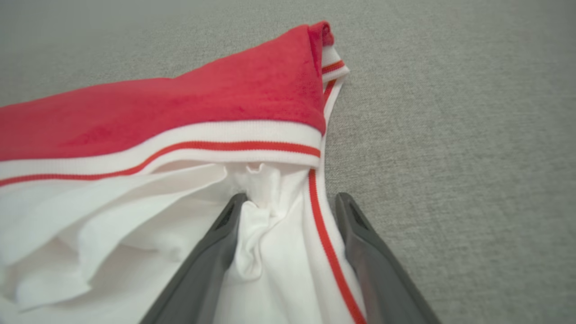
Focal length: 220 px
Q: what depth is the spot at column 362, row 177 at
A: Roughly 0.095 metres.
Q: I'd like to know which is nearer the camera: the spot at column 508, row 82 or the spot at column 361, row 235.
A: The closer one is the spot at column 361, row 235.
Q: The spot at column 343, row 86 is how far from the camera?
A: It's 0.126 metres away.
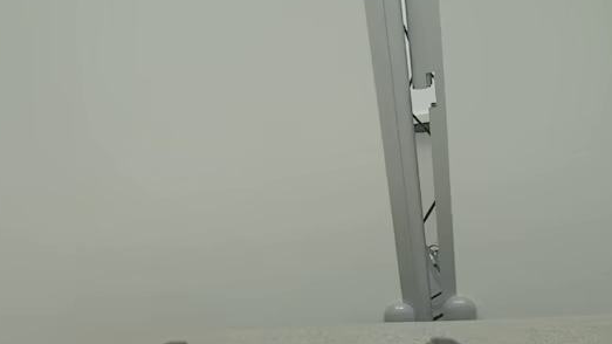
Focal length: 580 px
Q: what depth is the spot at column 9, row 334 at
A: Roughly 0.867 metres.
Q: I'd like to know which is nearer the camera: the spot at column 415, row 128 or the spot at column 535, row 342.
A: The closer one is the spot at column 535, row 342.
Q: The spot at column 259, row 325 is how far from the camera?
A: It's 0.762 metres away.
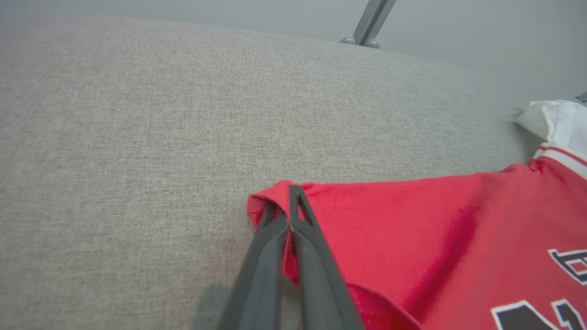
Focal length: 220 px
Q: what depth is the spot at column 487, row 276 at
A: Roughly 0.127 metres.
Q: I'd like to know which is nearer the camera: the spot at column 358, row 92 or the spot at column 366, row 147.
A: The closer one is the spot at column 366, row 147.
Q: The spot at column 531, row 120 is how far from the camera?
A: It's 0.231 metres away.
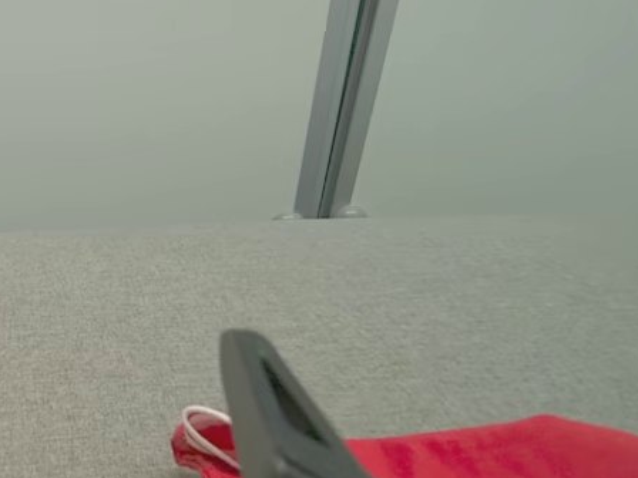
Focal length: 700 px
Q: what depth is the spot at column 210, row 187 at
A: Roughly 0.740 metres.
Q: I'd like to know which is nearer the camera: the spot at column 66, row 81 or the spot at column 587, row 414.
A: The closer one is the spot at column 587, row 414.
Q: The spot at column 120, row 4 is how far from the camera?
A: It's 0.626 metres away.
